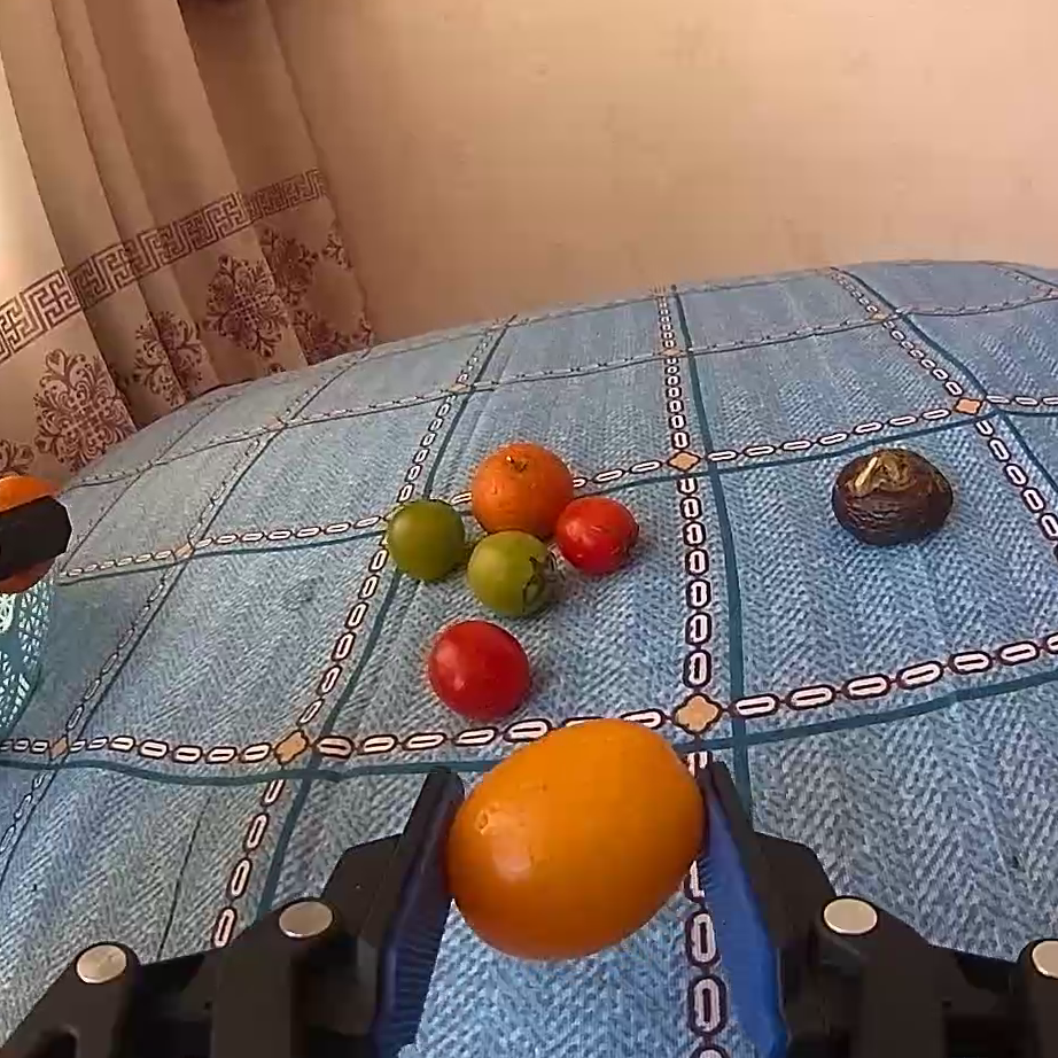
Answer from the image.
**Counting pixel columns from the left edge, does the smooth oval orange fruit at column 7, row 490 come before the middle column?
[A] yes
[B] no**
A

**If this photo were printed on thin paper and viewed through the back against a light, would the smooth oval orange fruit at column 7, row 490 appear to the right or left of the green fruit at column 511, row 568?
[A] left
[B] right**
B

